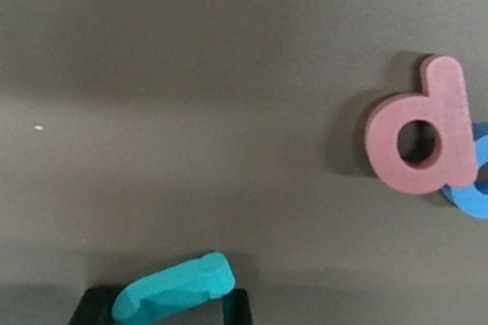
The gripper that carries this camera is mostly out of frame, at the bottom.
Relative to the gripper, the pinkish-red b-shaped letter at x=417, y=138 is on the right.
